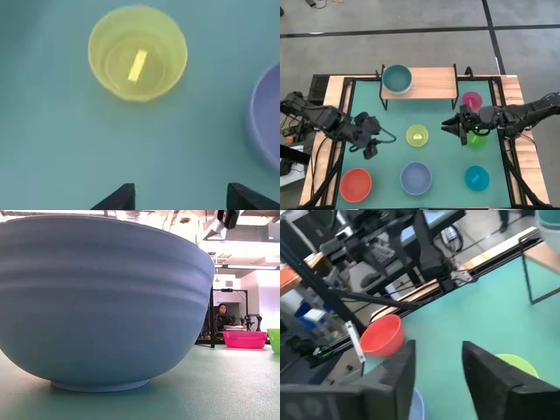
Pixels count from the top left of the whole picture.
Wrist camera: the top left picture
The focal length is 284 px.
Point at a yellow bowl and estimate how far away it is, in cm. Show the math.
Pixel: (137, 52)
Endpoints: (115, 10), (158, 95)
Span in pixels = √((158 − 115)² + (95 − 10)²) = 95 px
Physical span ≈ 11.7 cm
Distance from the camera = focal length × physical span ÷ span in pixels = 284 × 11.7 ÷ 95 = 35.0 cm
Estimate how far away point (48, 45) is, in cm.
38.2
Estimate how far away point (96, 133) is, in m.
0.365
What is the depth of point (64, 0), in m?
0.397
